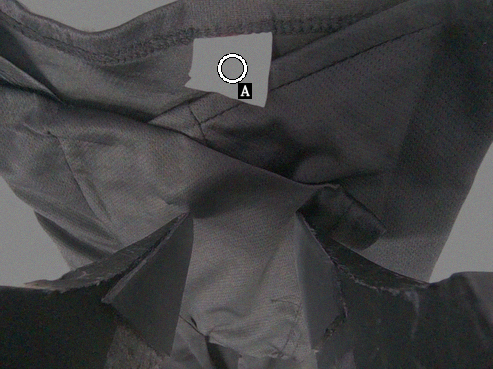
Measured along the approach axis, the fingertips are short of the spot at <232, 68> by 0.021 metres.
